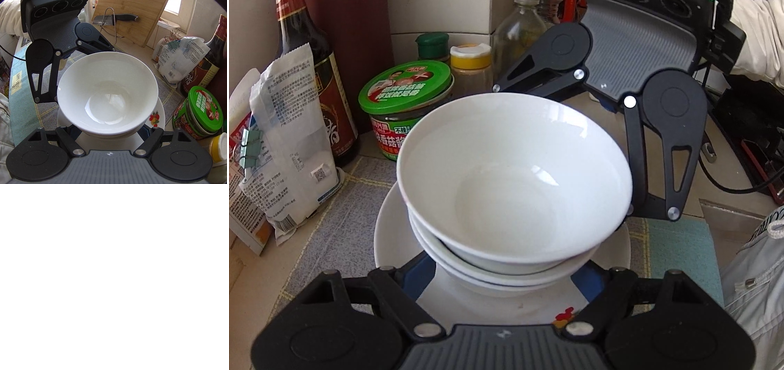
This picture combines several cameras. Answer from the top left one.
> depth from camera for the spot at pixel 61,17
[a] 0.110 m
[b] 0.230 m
a
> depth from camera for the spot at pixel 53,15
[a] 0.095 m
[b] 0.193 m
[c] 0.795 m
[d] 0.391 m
a
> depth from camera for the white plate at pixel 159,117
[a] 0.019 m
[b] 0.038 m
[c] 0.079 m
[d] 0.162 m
d
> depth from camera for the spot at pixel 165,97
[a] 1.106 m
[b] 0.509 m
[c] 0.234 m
c
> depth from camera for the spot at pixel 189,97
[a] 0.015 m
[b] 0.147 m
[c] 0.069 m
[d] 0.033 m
b
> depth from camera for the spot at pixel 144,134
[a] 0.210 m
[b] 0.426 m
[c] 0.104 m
c
